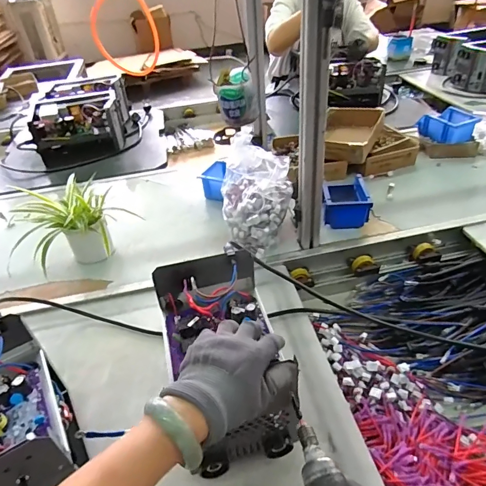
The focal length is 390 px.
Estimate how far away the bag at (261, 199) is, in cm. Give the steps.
Endpoints: (244, 126), (260, 255)
True size: about 28.4 cm
Size in pixels = sqrt((260 - 244)^2 + (255 - 126)^2) = 130 px
Distance = focal length * true size / size in pixels = 390 * 28.4 / 130 = 85.2 cm
